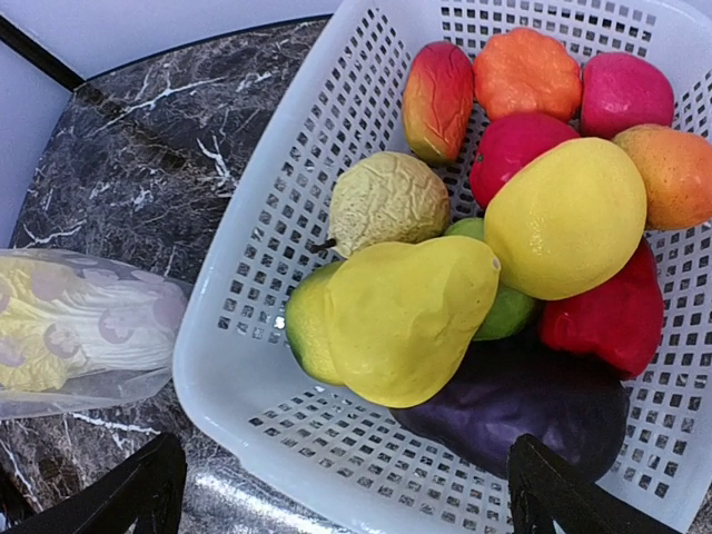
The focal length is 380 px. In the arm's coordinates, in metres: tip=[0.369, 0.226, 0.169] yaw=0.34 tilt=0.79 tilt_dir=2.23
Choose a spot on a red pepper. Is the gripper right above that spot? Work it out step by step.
Red pepper: at (612, 322)
Going straight down, the gripper lands at: (408, 421)
Offset right in the image ≈ 0.105 m
Offset up in the image ≈ 0.041 m
Image right, in the arm's axes = (cos(yaw), sin(yaw)) = (cos(0.34), sin(0.34)) = (0.943, 0.333)
Image up, in the arm's axes = (-sin(yaw), cos(yaw)) = (-0.333, 0.943)
Move = offset right · image right + offset up · image up = 0.105 · (0.943, 0.333) + 0.041 · (-0.333, 0.943) = (0.085, 0.074) m
Goal = tip + move = (0.369, 0.226) + (0.085, 0.074) = (0.454, 0.300) m
Length of the move = √(0.085² + 0.074²) = 0.113 m
Lined up (within 0.02 m)? 0.113 ≥ 0.02, so no
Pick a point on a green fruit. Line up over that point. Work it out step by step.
Green fruit: at (305, 317)
Going straight down, the gripper lands at: (408, 421)
Offset right in the image ≈ -0.050 m
Offset up in the image ≈ 0.056 m
Image right, in the arm's axes = (cos(yaw), sin(yaw)) = (cos(0.34), sin(0.34)) = (0.943, 0.333)
Image up, in the arm's axes = (-sin(yaw), cos(yaw)) = (-0.333, 0.943)
Move = offset right · image right + offset up · image up = -0.050 · (0.943, 0.333) + 0.056 · (-0.333, 0.943) = (-0.066, 0.036) m
Goal = tip + move = (0.369, 0.226) + (-0.066, 0.036) = (0.303, 0.262) m
Length of the move = √((-0.066)² + 0.036²) = 0.075 m
Lined up before moving (within 0.02 m)? 0.075 ≥ 0.02, so no
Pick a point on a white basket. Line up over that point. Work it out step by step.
White basket: at (327, 447)
Going straight down, the gripper lands at: (408, 421)
Offset right in the image ≈ -0.036 m
Offset up in the image ≈ -0.011 m
Image right, in the arm's axes = (cos(yaw), sin(yaw)) = (cos(0.34), sin(0.34)) = (0.943, 0.333)
Image up, in the arm's axes = (-sin(yaw), cos(yaw)) = (-0.333, 0.943)
Move = offset right · image right + offset up · image up = -0.036 · (0.943, 0.333) + (-0.011) · (-0.333, 0.943) = (-0.030, -0.022) m
Goal = tip + move = (0.369, 0.226) + (-0.030, -0.022) = (0.339, 0.204) m
Length of the move = √((-0.030)² + (-0.022)²) = 0.037 m
Lined up before moving (within 0.02 m)? 0.037 ≥ 0.02, so no
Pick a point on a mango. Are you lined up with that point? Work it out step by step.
Mango: at (438, 97)
Going straight down, the gripper lands at: (408, 421)
Offset right in the image ≈ 0.033 m
Offset up in the image ≈ 0.204 m
Image right, in the arm's axes = (cos(yaw), sin(yaw)) = (cos(0.34), sin(0.34)) = (0.943, 0.333)
Image up, in the arm's axes = (-sin(yaw), cos(yaw)) = (-0.333, 0.943)
Move = offset right · image right + offset up · image up = 0.033 · (0.943, 0.333) + 0.204 · (-0.333, 0.943) = (-0.037, 0.203) m
Goal = tip + move = (0.369, 0.226) + (-0.037, 0.203) = (0.332, 0.429) m
Length of the move = √((-0.037)² + 0.203²) = 0.206 m
Lined up (within 0.02 m)? 0.206 ≥ 0.02, so no
